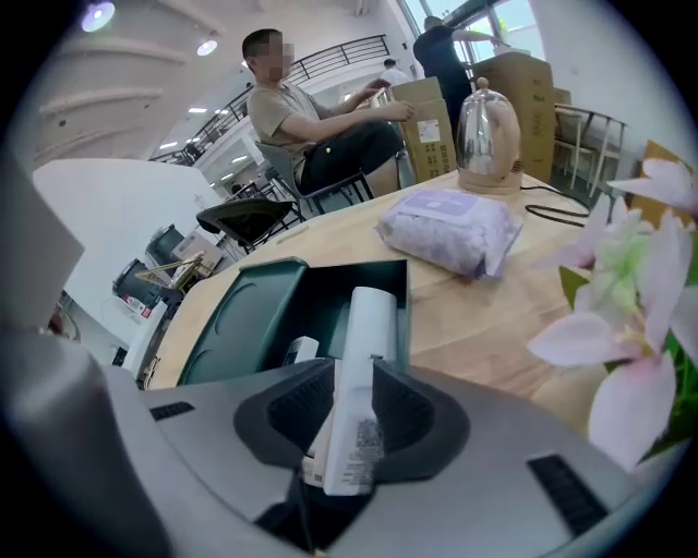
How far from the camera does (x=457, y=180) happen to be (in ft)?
1.08

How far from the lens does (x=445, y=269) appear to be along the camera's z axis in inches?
7.87

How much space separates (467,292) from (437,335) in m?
0.06

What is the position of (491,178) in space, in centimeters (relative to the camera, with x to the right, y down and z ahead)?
(28.1, -20.5, 24.0)

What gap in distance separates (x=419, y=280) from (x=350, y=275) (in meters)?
0.09

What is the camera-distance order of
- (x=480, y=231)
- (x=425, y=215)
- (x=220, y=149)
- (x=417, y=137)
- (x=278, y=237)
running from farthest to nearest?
(x=220, y=149) > (x=417, y=137) > (x=278, y=237) > (x=425, y=215) > (x=480, y=231)

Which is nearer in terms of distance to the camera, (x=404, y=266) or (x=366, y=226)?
(x=404, y=266)

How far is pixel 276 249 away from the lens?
45.2cm

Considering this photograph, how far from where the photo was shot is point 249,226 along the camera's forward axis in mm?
771

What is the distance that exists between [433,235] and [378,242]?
0.410 feet

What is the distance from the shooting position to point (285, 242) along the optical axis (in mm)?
456

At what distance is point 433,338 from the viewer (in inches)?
6.23

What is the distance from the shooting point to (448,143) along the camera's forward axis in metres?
0.60

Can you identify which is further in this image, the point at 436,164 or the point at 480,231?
the point at 436,164

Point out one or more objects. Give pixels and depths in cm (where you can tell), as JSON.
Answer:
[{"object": "white remote control", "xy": [365, 320]}, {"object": "dark green container", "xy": [252, 316]}, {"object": "wipes pack", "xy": [447, 228], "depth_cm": 16.1}]

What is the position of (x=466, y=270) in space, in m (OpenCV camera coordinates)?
(0.125, -0.010, 0.159)

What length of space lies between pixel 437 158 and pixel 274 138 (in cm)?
80.4

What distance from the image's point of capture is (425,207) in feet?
0.62
